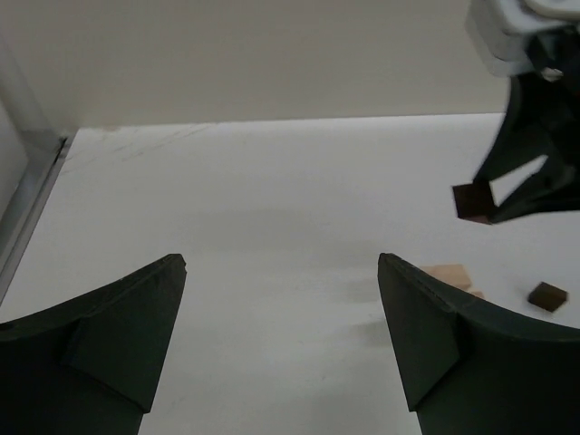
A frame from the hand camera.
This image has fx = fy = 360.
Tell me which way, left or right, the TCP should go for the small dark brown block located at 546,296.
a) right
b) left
a) right
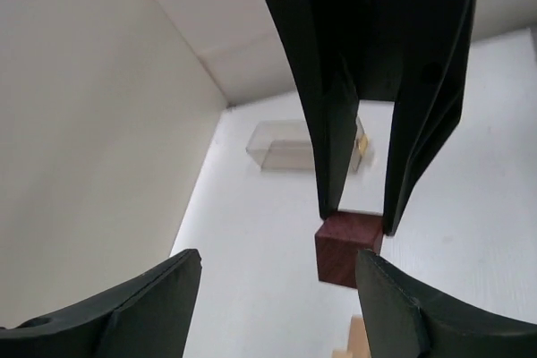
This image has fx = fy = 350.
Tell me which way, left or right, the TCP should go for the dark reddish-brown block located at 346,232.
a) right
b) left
a) right
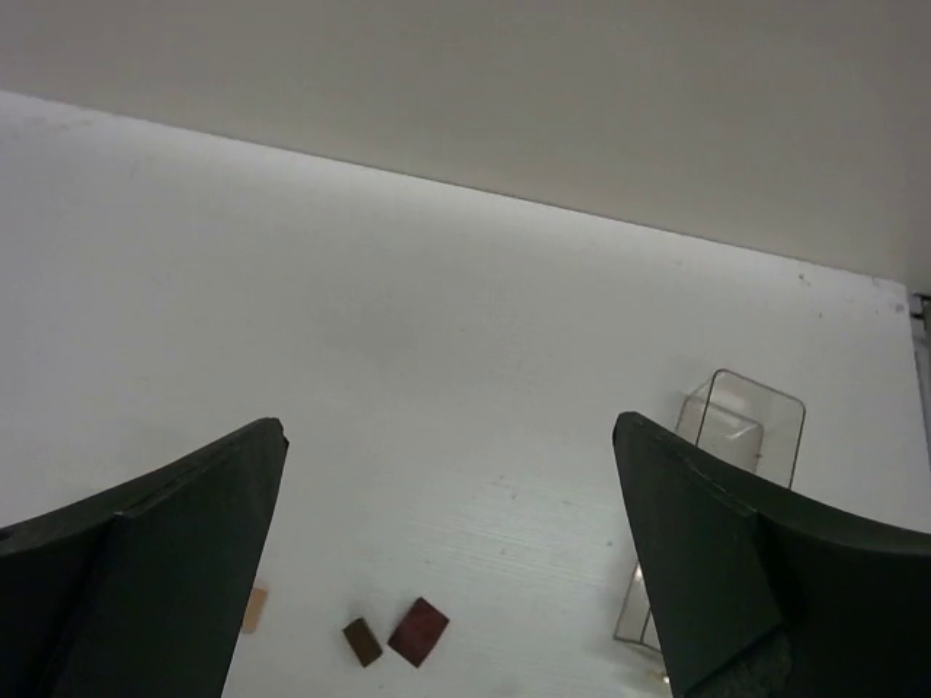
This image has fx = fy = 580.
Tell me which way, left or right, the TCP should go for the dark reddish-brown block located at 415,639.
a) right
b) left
b) left
